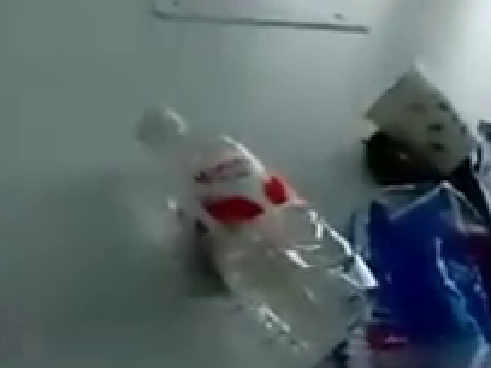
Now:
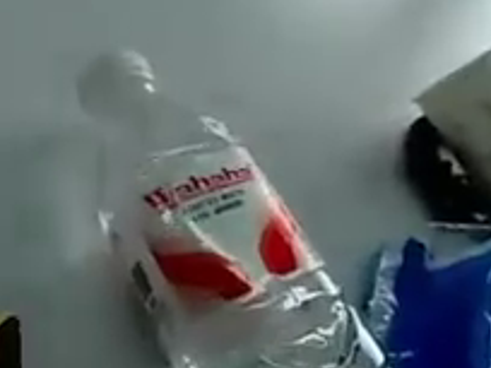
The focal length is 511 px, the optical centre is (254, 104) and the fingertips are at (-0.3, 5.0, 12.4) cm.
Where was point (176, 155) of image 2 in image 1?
[209, 154]
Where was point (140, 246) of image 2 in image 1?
[197, 207]
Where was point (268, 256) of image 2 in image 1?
[269, 194]
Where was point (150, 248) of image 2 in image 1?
[203, 205]
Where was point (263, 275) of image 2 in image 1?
[268, 204]
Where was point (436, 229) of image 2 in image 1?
[389, 192]
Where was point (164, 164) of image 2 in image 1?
[203, 160]
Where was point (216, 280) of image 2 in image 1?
[243, 210]
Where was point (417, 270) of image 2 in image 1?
[382, 222]
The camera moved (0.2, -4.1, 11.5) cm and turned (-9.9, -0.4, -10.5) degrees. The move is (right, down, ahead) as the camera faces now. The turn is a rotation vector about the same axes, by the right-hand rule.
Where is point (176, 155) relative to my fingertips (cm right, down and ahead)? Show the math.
In image 1: (209, 154)
Lens distortion: small
With the camera's turn undone = (209, 154) rotated by (9.9, 0.4, 10.5) degrees = (212, 57)
Parallax in y = 57 − 155 = -98 px
Pixels from centre = 57 − 104 = -47 px
Depth = (focal length × move down − pixels from centre × move ahead) ÷ parallax = (511 × (-4.1) − (-47) × 11.5) ÷ (-98) = (-2095.1 − (-540.5)) ÷ (-98) = -1554.6 ÷ (-98) = 15.9 cm
Right of the camera = (x − centre x) × depth ÷ focal length = (176 − 254) × 15.9 ÷ 511 = -2.4 cm
Down from the camera = (y − centre y) × depth ÷ focal length = (155 − 104) × 15.9 ÷ 511 = 1.6 cm
From the fingertips = (right, down, depth) − fingertips = (-2.4, 1.6, 15.9) − (-0.3, 5.0, 12.4) = (-2.1, -3.4, 3.5) cm
Would closing now pinch that exact spot? no
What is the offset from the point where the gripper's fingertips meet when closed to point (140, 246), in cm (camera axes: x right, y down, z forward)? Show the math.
In image 1: (197, 207)
Lens distortion: small
With the camera's turn undone = (197, 207) rotated by (9.9, 0.4, 10.5) degrees = (192, 106)
Parallax in y = 106 − 246 = -140 px
Pixels from centre = 106 − 104 = 2 px
Depth = (focal length × move down − pixels from centre × move ahead) ÷ parallax = (511 × (-4.1) − 2 × 11.5) ÷ (-140) = (-2095.1 − 23) ÷ (-140) = -2118.1 ÷ (-140) = 15.1 cm
Right of the camera ≈ -3.5 cm
Down from the camera ≈ 4.4 cm
From the fingertips = (right, down, depth) − fingertips = (-3.5, 4.4, 15.1) − (-0.3, 5.0, 12.4) = (-3.2, -0.6, 2.7) cm
Would closing now pinch that exact spot? no
